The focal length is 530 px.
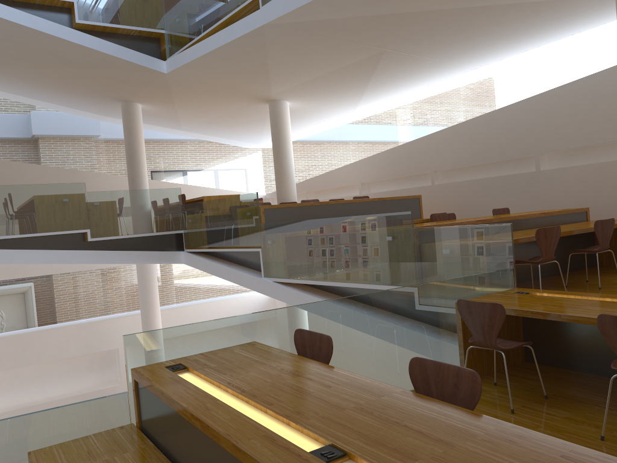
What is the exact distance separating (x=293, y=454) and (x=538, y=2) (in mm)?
6615

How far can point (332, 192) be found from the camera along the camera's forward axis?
13184mm

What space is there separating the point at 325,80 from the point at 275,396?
8.18 m

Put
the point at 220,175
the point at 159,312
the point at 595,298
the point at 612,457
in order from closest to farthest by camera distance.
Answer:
1. the point at 612,457
2. the point at 595,298
3. the point at 159,312
4. the point at 220,175

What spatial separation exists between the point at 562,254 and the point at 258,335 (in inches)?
189

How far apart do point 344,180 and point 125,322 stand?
21.4 feet

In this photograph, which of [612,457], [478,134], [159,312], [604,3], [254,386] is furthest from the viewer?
[159,312]

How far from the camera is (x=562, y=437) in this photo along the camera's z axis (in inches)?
117

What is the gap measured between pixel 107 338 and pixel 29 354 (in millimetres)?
1722

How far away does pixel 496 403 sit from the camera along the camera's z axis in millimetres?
3565

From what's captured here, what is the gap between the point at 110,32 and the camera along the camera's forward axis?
931 centimetres

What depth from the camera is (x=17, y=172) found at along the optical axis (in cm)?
1216

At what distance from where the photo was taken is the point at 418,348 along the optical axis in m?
3.98

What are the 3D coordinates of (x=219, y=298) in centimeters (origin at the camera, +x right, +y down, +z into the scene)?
(-250, 189, 1502)

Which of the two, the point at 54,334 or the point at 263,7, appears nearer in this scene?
the point at 263,7

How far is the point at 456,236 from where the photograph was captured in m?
4.93

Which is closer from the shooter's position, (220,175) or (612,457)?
(612,457)

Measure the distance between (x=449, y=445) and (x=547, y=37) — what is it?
759 centimetres

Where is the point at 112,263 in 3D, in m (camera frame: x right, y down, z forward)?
(-3.29, 0.53, 8.96)

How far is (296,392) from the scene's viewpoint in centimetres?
227

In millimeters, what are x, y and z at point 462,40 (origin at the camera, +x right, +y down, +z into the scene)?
(2230, -2763, 7741)

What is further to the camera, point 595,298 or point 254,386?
point 595,298

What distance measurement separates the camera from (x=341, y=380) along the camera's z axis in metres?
2.38
